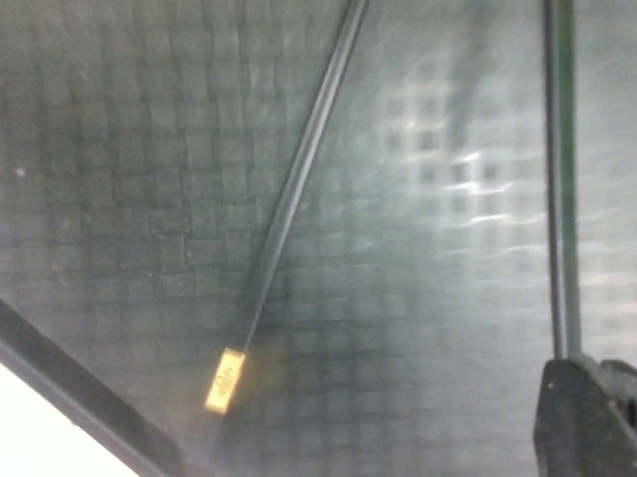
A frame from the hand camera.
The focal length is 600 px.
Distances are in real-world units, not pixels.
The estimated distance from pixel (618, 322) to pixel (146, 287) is 15.4cm.
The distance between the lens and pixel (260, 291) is 19.5cm.
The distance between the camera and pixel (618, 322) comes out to 19.4cm.
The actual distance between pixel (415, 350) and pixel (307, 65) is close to 9.8cm.
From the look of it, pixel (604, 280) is 19.4cm from the camera.
